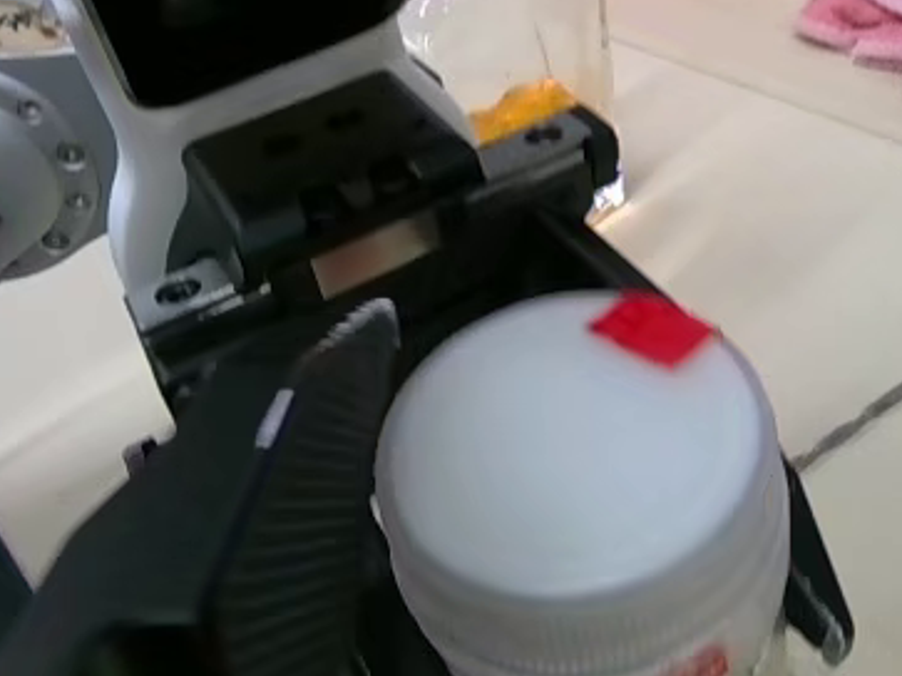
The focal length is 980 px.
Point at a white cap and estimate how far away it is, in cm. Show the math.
Location: (582, 493)
Opposite edges: (394, 551), (779, 459)
Apparent size = sqrt((779 - 394)^2 + (551 - 459)^2) = 396 px
True size: about 3.6 cm
Distance from the camera = focal length * true size / apparent size = 980 * 3.6 / 396 = 8.9 cm
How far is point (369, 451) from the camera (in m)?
0.09
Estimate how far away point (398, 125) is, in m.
0.15
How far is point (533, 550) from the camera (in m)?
0.08
